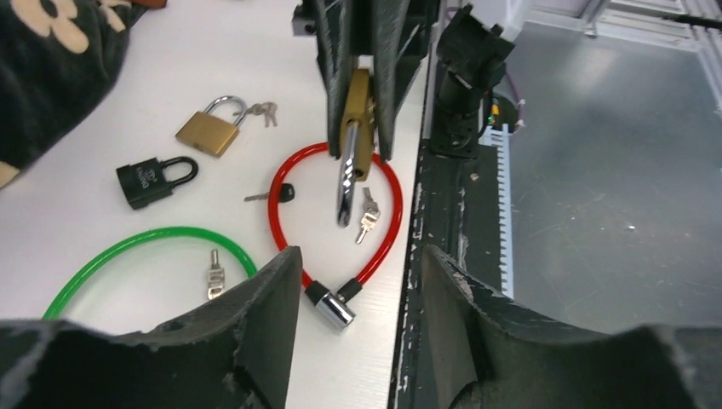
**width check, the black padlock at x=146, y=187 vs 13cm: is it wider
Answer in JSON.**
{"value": false}

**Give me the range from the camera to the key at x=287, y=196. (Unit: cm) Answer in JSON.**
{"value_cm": 46.8}

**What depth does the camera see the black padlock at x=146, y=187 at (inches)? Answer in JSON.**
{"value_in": 17.1}

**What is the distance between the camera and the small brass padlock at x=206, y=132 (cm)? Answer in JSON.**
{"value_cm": 49.1}

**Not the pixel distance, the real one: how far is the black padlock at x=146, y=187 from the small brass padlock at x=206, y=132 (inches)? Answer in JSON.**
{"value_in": 4.1}

